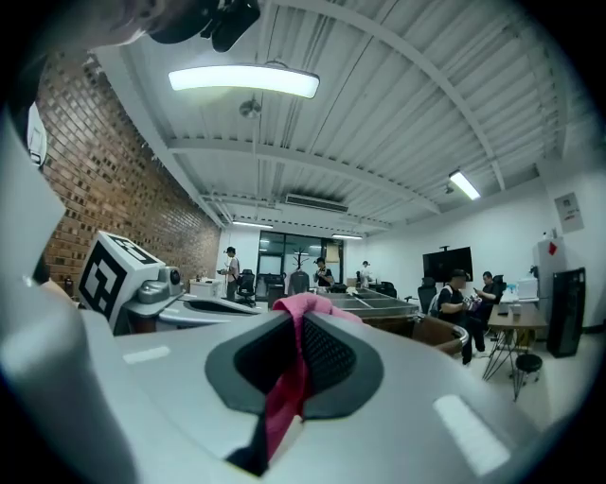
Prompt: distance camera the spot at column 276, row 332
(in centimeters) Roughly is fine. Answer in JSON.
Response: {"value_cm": 8}

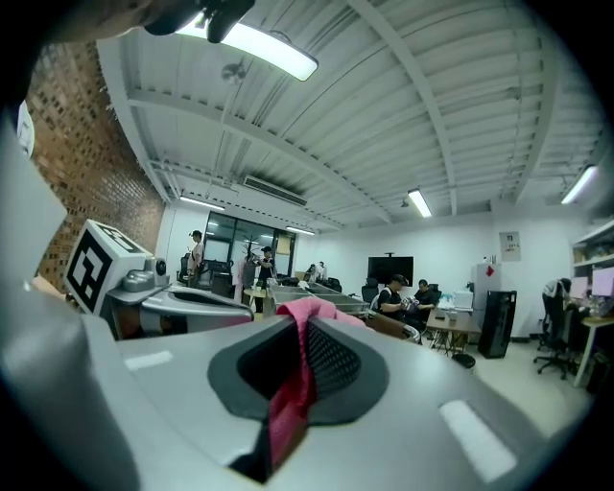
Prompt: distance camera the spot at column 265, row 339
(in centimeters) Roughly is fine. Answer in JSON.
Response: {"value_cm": 7}

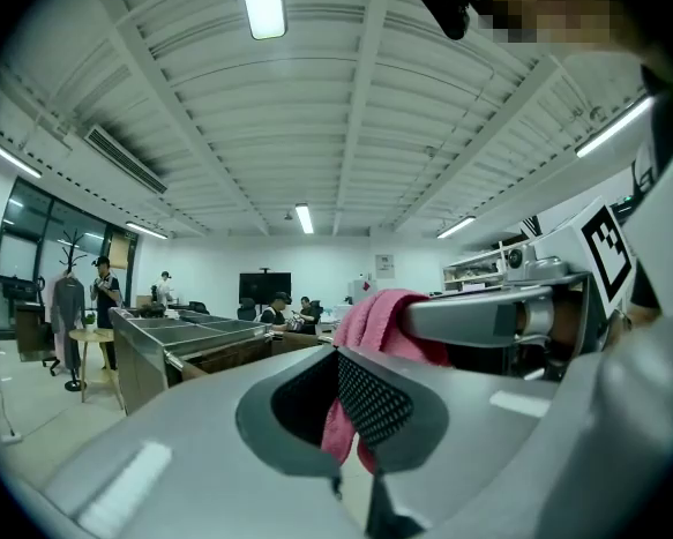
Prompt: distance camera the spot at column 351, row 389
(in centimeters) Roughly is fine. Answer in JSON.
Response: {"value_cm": 9}

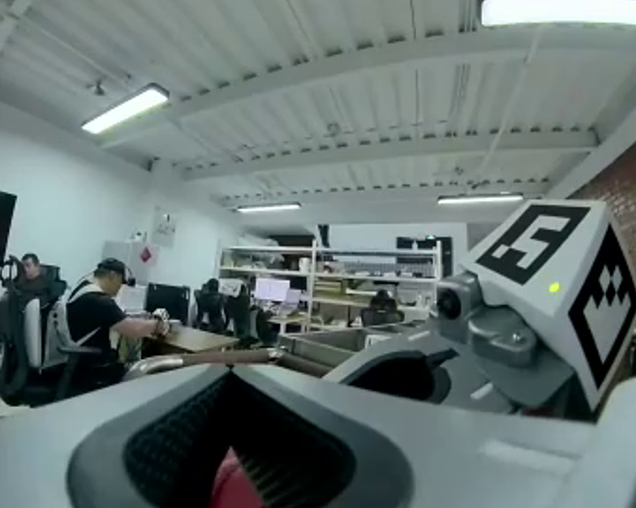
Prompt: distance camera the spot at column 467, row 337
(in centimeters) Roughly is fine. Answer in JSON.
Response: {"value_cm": 17}

